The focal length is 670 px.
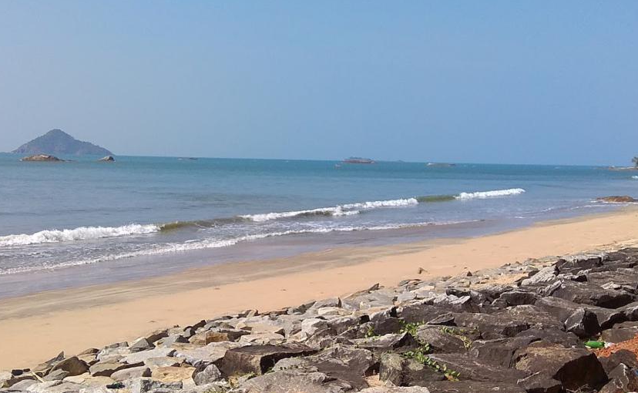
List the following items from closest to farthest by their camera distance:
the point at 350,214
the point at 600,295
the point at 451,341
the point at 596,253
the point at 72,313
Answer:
the point at 451,341
the point at 600,295
the point at 72,313
the point at 596,253
the point at 350,214

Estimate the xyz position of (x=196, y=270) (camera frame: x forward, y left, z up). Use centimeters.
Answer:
(1594, 288, -174)

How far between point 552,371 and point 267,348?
248cm

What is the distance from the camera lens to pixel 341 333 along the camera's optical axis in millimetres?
7471

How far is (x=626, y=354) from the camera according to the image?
5.32 m

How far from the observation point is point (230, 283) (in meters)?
14.2

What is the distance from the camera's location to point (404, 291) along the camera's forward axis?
11465 mm

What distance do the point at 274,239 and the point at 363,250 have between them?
4100mm

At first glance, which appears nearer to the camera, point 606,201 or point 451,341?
point 451,341

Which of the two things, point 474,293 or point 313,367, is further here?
point 474,293

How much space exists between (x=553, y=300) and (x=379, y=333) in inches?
79.7

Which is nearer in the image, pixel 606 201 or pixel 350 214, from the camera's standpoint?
pixel 350 214

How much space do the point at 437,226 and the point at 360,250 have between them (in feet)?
27.7

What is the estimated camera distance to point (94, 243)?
20976 mm

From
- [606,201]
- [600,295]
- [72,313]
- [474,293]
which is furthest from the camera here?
[606,201]

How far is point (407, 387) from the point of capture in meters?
4.50

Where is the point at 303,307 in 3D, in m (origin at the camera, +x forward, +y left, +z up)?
(10.71, 0.25, -1.78)

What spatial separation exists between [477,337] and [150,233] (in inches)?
758

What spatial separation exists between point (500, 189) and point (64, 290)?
5185 cm

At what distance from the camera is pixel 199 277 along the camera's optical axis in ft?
49.0

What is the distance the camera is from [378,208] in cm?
3792

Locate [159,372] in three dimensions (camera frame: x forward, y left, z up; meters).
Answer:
(6.80, 1.59, -1.77)

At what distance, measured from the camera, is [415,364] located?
5.08 metres
